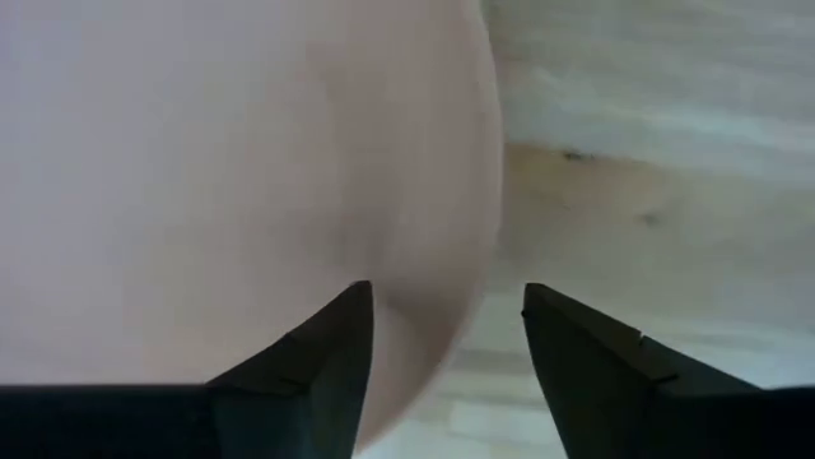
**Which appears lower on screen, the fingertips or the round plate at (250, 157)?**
the fingertips

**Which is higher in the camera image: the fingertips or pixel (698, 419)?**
the fingertips

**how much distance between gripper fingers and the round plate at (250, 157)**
6.7 centimeters

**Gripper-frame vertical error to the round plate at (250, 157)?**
3.6 centimeters up

